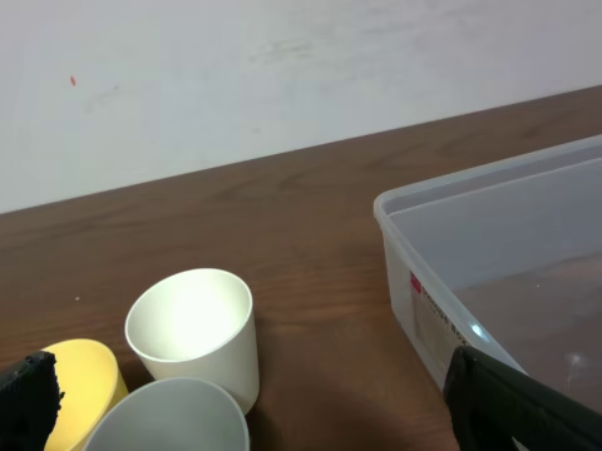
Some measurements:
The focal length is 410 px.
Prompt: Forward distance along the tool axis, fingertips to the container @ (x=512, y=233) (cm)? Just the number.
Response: 20.4

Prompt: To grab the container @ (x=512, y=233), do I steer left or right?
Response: right

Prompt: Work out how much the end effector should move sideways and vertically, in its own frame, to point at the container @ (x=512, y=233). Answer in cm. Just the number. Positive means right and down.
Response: (20.5, 6.9)

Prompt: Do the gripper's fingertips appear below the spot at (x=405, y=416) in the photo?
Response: no

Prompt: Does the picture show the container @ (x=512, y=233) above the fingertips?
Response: yes

